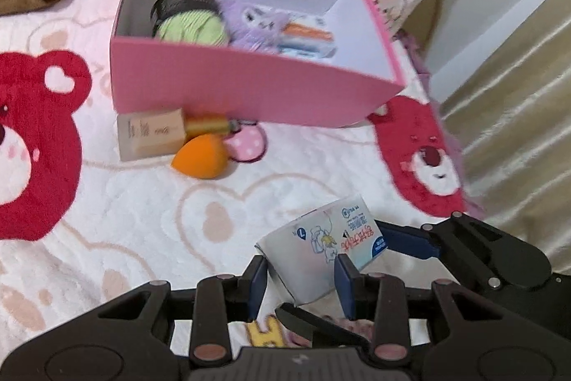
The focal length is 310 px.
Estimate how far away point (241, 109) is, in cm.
28.1
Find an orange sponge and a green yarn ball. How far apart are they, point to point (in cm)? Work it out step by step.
Orange sponge: at (202, 156), depth ≈ 24.5 cm
Green yarn ball: at (195, 25), depth ≈ 22.5 cm
Gap in the image plane ≈ 11.4 cm
Depth gap = 24.5 − 22.5 = 2.0 cm
Distance = √(gap in the image plane² + depth gap²) = √(11.4² + 2.0²) = 11.6 cm
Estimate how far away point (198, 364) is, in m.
0.059
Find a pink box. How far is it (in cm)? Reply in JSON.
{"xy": [154, 74], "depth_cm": 20.2}
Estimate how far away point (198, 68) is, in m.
0.209
